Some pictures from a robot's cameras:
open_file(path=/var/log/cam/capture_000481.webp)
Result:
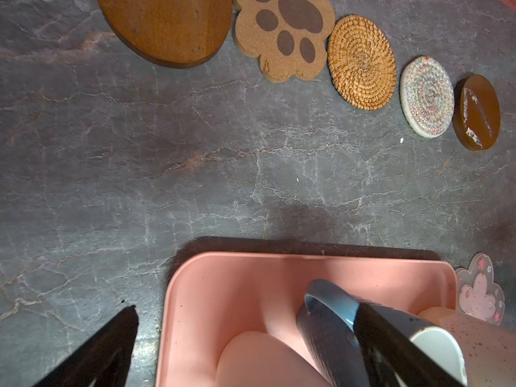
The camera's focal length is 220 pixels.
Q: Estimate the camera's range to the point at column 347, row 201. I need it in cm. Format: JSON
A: {"estimate_cm": 26.3}
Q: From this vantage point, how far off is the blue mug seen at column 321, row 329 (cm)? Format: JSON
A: {"estimate_cm": 18.7}
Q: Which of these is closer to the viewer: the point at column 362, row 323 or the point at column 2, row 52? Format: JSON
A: {"estimate": "point at column 362, row 323"}
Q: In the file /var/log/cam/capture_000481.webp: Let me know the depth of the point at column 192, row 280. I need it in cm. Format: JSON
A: {"estimate_cm": 18.7}
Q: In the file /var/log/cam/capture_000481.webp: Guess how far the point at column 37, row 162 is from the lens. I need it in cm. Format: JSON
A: {"estimate_cm": 14.9}
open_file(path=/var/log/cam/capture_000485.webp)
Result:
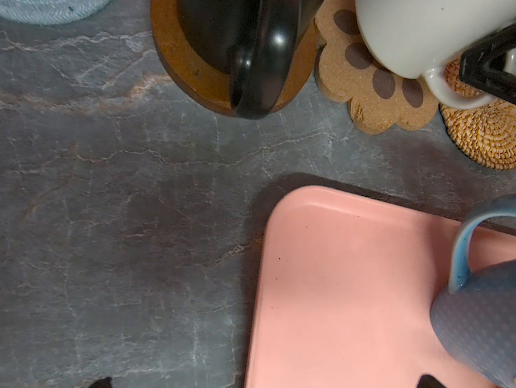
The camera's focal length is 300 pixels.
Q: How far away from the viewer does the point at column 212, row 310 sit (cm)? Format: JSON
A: {"estimate_cm": 17.2}
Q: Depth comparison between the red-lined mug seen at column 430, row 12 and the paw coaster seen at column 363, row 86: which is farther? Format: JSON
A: {"estimate": "paw coaster"}
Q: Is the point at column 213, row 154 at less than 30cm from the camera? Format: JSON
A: {"estimate": true}
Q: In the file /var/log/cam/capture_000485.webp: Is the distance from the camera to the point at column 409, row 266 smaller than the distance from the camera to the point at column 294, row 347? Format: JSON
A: {"estimate": false}
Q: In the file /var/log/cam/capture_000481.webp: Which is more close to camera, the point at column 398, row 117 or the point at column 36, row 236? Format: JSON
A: {"estimate": "point at column 36, row 236"}
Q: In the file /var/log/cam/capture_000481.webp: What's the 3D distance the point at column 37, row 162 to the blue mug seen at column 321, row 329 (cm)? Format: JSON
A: {"estimate_cm": 24.7}
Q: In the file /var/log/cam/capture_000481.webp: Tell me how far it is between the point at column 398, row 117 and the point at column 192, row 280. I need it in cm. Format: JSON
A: {"estimate_cm": 31.4}
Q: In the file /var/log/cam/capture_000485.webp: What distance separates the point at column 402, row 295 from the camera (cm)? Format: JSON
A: {"estimate_cm": 20.4}
